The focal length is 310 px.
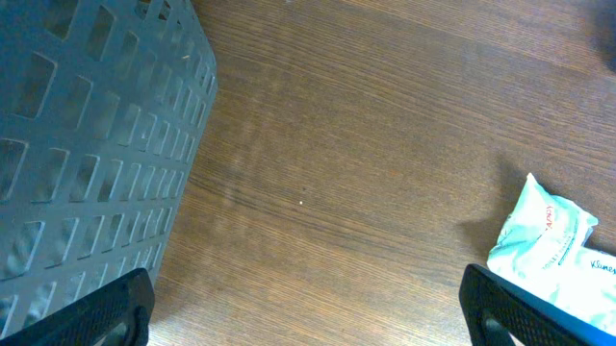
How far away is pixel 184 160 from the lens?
33.4cm

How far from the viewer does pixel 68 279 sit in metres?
0.189

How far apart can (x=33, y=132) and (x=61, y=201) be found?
1.76 inches

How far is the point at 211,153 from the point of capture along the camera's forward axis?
36.6 cm

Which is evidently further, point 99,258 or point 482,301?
point 99,258

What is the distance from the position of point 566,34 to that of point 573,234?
0.232 m

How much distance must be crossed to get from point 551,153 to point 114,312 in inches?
16.51

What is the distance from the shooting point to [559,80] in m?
0.352

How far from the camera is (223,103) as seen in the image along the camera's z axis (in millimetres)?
372

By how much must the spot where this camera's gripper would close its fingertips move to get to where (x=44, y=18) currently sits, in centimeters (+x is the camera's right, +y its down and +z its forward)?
(-10.6, -9.6, 2.9)

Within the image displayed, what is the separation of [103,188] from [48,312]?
76mm

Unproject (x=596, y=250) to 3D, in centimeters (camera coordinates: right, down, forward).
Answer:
(30.6, 8.2, 33.1)

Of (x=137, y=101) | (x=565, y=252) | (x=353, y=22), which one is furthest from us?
(x=353, y=22)

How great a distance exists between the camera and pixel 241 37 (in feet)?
1.246

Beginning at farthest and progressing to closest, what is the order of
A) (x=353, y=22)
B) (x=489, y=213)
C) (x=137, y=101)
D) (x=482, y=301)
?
(x=353, y=22) → (x=489, y=213) → (x=137, y=101) → (x=482, y=301)

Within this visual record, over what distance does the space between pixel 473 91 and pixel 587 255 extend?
20.0 centimetres

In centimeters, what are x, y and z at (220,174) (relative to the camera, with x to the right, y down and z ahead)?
(-10.3, 0.1, 36.3)

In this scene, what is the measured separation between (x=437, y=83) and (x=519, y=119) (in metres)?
0.100

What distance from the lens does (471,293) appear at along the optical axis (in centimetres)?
9.0

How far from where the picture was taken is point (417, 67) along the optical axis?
1.193 ft

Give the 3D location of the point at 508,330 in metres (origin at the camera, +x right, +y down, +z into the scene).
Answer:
(0.047, 0.037, 0.073)

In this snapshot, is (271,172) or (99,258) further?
(271,172)

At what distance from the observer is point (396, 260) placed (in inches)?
13.45

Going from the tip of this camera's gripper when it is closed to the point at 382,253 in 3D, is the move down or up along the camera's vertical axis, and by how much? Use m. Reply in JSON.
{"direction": "down", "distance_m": 0.054}

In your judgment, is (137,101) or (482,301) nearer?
(482,301)

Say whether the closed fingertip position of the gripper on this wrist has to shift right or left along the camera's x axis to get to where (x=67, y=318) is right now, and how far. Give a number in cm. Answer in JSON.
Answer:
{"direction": "left", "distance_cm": 4.9}

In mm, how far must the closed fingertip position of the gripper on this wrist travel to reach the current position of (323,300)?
268
